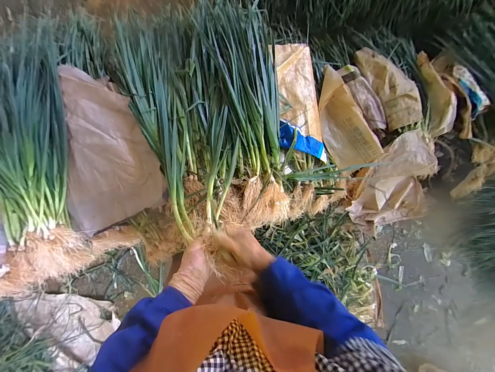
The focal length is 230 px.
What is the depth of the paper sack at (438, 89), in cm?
108.2
